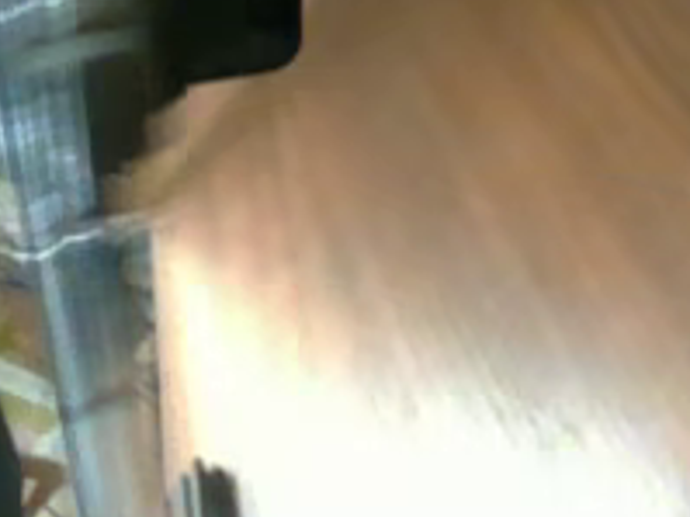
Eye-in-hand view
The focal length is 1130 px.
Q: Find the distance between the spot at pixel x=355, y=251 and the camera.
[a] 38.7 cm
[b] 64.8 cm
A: b
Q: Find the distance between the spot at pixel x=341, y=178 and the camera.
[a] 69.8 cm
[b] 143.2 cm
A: a
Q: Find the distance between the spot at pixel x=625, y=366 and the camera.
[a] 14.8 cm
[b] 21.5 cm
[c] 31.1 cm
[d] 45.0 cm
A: d
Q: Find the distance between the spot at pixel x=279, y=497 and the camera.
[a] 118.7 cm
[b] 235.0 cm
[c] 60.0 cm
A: c
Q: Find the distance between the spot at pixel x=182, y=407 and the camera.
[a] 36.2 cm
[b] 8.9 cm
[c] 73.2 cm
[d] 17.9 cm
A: c
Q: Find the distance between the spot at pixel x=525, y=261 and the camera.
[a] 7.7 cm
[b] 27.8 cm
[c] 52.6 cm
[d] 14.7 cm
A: c
